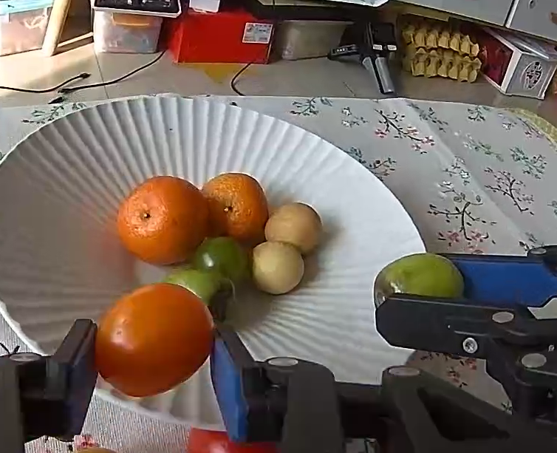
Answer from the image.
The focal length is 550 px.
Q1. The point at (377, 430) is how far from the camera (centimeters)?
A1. Somewhere near 9.7cm.

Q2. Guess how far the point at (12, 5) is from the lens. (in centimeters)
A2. The camera is 96.4cm from the point at (12, 5).

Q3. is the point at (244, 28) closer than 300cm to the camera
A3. Yes.

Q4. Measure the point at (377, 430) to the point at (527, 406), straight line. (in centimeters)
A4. Approximately 5.7cm.

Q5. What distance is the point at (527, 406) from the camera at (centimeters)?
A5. About 12.8cm from the camera.

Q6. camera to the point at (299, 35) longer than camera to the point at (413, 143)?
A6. Yes.

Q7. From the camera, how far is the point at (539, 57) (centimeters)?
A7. Somewhere near 157.1cm.

